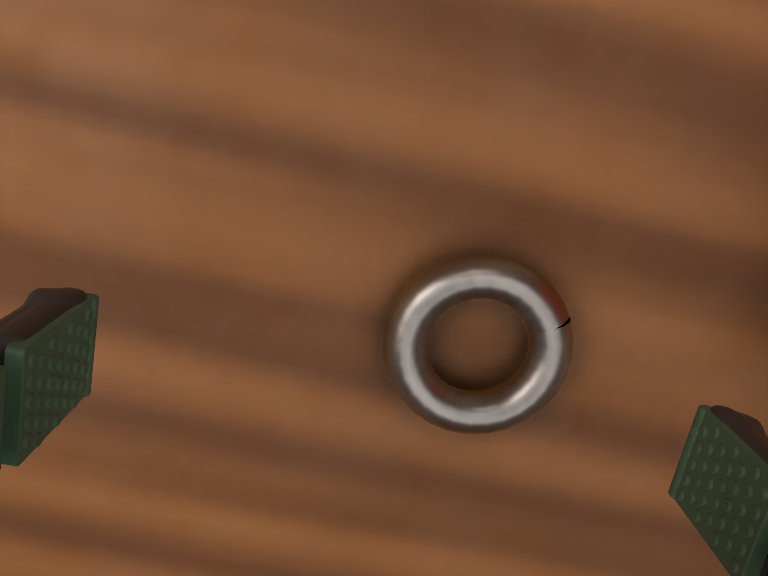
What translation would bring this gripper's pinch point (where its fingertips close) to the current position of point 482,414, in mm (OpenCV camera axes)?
(28, 14, 59)

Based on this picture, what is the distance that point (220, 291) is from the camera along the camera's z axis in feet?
0.750

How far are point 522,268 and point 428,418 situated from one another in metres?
0.056

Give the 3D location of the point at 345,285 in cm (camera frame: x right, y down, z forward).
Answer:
(-1.2, -0.1, 22.9)

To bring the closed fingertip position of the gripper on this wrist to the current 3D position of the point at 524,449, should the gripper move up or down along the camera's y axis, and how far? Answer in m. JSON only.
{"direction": "down", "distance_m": 0.029}

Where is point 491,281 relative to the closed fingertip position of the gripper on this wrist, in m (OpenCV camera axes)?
(0.029, -0.027, 0.046)

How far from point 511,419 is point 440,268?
5.4cm

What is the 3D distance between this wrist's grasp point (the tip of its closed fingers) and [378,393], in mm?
72

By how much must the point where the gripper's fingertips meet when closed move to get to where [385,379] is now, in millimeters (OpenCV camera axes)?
(-3, 5, 70)

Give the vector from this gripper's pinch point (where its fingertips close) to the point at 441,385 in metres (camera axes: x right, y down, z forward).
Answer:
(0.015, 0.005, 0.060)

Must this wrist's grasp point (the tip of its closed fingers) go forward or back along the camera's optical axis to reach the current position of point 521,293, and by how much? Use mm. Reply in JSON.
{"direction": "forward", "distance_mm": 47}

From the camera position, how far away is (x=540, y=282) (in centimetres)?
21.7

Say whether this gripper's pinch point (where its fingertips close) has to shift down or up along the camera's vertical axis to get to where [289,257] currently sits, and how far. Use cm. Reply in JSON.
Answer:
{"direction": "up", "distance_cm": 3.5}

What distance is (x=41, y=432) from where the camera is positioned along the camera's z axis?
14.3 centimetres

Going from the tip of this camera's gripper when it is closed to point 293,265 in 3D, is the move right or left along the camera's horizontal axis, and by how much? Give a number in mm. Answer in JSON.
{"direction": "left", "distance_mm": 31}

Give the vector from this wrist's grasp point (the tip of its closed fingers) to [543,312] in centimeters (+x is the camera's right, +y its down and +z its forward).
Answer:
(4.5, -1.8, 4.9)

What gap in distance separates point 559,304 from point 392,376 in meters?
0.056

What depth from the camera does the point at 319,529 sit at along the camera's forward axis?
255mm

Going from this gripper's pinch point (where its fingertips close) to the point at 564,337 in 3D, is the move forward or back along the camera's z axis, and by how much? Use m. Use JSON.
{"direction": "forward", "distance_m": 0.052}

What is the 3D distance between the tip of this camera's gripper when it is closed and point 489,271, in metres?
0.062
